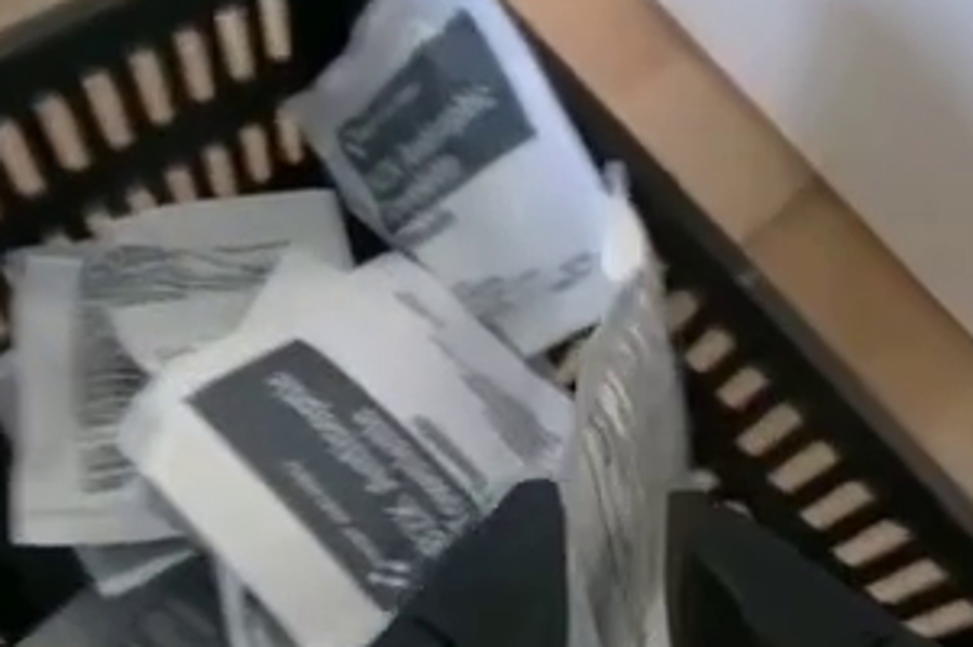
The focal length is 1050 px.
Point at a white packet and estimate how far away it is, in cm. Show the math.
Pixel: (434, 114)
Opposite edges: (365, 6), (568, 333)
Apparent size = sqrt((568 - 365)**2 + (333 - 6)**2) = 385 px
True size ~ 5.5 cm
Distance from the camera = focal length * true size / apparent size = 1050 * 5.5 / 385 = 15.0 cm
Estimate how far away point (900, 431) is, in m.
0.14
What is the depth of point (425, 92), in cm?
15.0
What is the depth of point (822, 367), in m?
0.14
